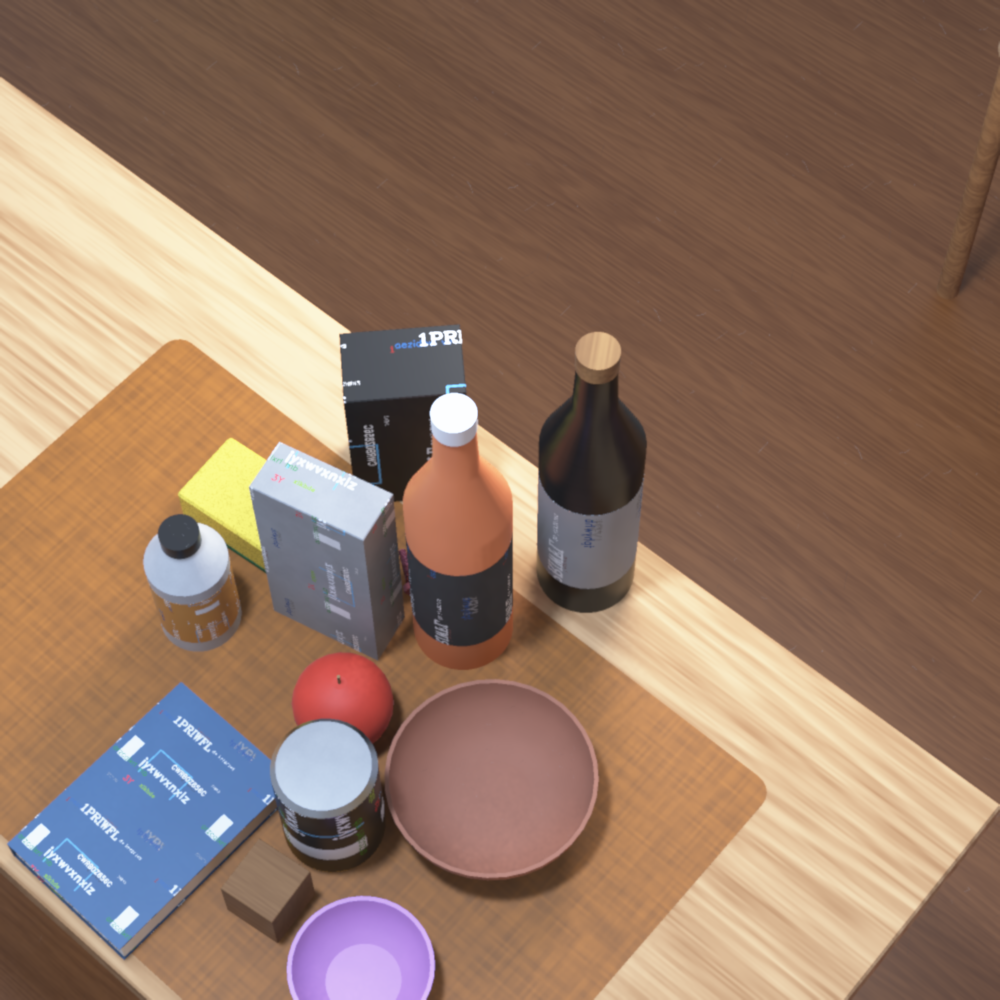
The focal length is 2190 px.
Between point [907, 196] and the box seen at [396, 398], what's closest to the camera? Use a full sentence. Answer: Comparing how far point [907, 196] and the box seen at [396, 398] are from the camera, the nearer is the box seen at [396, 398].
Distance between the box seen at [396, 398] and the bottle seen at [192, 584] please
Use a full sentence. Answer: The real-world distance between the box seen at [396, 398] and the bottle seen at [192, 584] is approximately 0.7 ft.
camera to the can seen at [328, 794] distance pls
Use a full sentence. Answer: Relative to the camera, the can seen at [328, 794] sits at a depth of 4.9 ft.
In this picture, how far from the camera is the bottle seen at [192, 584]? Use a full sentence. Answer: The camera sees the bottle seen at [192, 584] at a depth of 5.2 ft.
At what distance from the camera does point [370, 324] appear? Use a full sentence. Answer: Point [370, 324] appears at a camera distance of 9.0 ft.
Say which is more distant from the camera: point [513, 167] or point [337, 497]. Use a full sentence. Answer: Looking at point [513, 167] and point [337, 497], the one further back is point [513, 167].
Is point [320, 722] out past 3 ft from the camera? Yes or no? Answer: yes
